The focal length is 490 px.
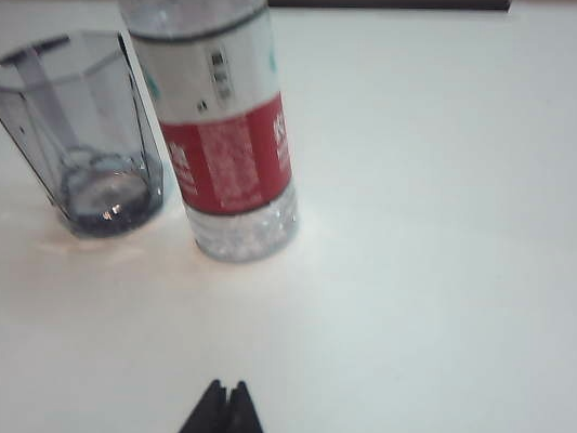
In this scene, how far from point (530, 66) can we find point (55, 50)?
0.363m

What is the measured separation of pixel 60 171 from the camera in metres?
0.270

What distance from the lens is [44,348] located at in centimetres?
24.4

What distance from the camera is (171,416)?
0.208 metres

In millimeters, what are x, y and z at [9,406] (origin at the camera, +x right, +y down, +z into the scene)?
(-126, 86, 221)

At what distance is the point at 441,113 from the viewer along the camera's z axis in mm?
374

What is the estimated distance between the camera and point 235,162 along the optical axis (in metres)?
0.235

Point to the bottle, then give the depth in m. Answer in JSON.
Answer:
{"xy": [220, 135], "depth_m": 0.224}

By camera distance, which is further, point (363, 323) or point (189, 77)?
point (363, 323)

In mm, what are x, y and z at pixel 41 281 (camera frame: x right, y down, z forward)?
(-142, 38, 282)

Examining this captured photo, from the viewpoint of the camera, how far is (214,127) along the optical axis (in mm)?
221

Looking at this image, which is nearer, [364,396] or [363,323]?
[364,396]

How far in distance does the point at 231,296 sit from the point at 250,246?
0.029 m

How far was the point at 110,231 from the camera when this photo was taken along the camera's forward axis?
303 millimetres

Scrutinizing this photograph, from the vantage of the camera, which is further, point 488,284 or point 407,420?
point 488,284

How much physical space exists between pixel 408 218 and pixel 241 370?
13.1 cm

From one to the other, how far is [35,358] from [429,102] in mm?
320

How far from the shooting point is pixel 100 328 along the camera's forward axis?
0.819 ft
